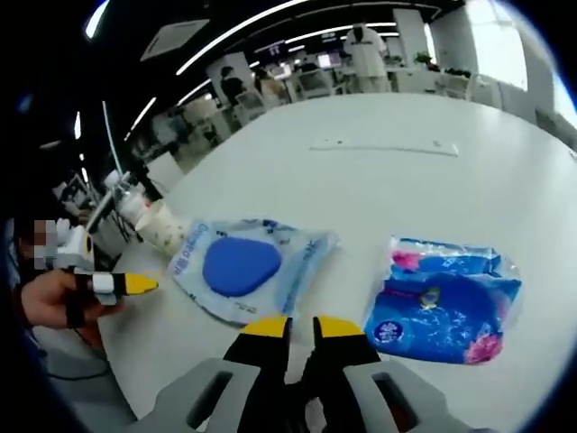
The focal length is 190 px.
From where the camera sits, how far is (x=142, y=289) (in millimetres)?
173

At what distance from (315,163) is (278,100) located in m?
2.618

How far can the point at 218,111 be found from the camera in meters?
3.023

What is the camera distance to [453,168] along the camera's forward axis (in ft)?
0.701

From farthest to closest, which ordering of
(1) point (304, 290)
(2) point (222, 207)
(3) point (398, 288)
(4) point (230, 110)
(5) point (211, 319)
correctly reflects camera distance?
(4) point (230, 110) > (2) point (222, 207) > (5) point (211, 319) > (1) point (304, 290) > (3) point (398, 288)

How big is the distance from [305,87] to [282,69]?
34.62 inches

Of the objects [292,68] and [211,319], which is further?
[292,68]

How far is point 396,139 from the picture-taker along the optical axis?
1.016ft

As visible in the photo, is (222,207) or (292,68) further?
(292,68)

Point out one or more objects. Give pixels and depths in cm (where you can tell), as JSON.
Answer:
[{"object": "cup", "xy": [167, 230], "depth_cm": 23.4}, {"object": "white table", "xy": [469, 199]}, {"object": "blue tissue pack", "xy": [446, 302], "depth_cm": 10.6}, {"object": "thin white strip", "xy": [383, 144], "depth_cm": 30.7}]

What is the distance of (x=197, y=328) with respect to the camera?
0.552 ft

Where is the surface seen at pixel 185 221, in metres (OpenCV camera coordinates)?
(-0.222, -0.008, 0.333)

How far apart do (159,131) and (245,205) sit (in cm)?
500.7

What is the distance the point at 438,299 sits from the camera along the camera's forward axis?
0.111 meters

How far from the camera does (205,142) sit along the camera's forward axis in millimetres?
3705

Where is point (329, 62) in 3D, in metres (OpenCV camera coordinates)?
(0.503, -2.548, 2.159)

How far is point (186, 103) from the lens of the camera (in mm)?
3279

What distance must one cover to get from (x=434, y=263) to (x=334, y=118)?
48.7cm
